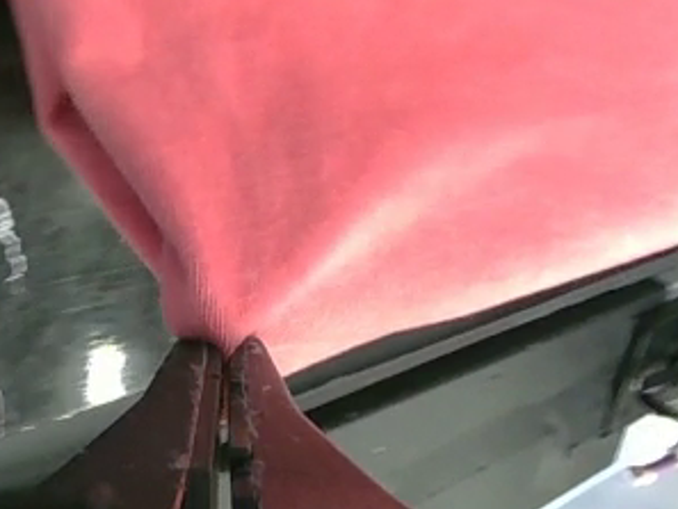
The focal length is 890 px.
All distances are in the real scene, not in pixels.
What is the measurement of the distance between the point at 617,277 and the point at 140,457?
0.391m

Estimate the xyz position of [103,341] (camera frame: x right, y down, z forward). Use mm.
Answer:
(-62, 23, 230)

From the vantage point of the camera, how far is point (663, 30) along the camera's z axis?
25.1 cm

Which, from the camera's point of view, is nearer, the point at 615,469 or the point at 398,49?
the point at 398,49

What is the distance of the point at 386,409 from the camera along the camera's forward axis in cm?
34.2

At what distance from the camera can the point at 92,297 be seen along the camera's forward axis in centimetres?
22.0

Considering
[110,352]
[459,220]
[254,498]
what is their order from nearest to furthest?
1. [254,498]
2. [459,220]
3. [110,352]

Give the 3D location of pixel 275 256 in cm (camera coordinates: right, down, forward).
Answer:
(-1.1, 0.0, 14.3)

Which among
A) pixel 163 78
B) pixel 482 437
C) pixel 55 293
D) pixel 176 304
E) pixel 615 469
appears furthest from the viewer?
pixel 615 469

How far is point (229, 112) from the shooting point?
0.545ft

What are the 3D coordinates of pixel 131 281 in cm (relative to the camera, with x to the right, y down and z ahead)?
(-5.4, 0.7, 22.7)

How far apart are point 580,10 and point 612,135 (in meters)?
0.037

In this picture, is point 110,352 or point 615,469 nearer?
point 110,352

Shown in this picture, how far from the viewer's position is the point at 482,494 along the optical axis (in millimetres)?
429

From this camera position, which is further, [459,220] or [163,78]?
[459,220]

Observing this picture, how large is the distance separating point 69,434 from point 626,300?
0.304m

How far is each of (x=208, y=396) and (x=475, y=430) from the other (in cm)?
30.4

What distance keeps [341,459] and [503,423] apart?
335 millimetres

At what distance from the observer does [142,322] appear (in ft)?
0.775

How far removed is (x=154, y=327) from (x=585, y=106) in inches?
4.92

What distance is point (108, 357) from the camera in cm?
23.3

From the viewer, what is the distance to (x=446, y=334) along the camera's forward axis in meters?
0.364

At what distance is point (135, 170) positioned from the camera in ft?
0.466
